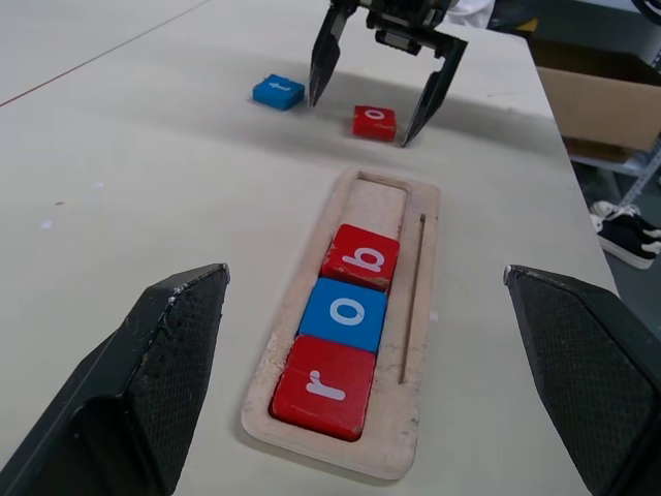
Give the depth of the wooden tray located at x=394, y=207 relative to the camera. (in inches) 9.2 in
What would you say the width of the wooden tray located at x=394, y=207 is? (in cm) 6.2 cm
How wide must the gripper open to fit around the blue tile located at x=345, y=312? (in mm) 31 mm
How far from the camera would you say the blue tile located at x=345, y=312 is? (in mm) 168 mm
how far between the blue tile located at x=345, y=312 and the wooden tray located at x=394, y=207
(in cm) 8.9 cm
